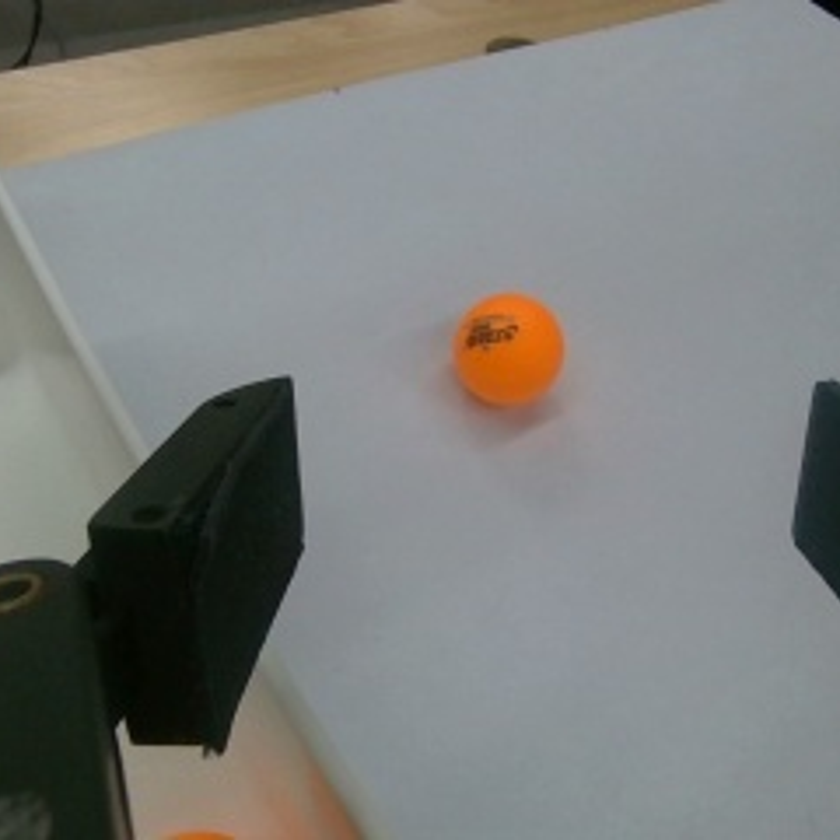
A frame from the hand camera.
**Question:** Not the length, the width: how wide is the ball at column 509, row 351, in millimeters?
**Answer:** 38 millimeters

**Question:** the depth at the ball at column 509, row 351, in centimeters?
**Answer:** 26 centimeters

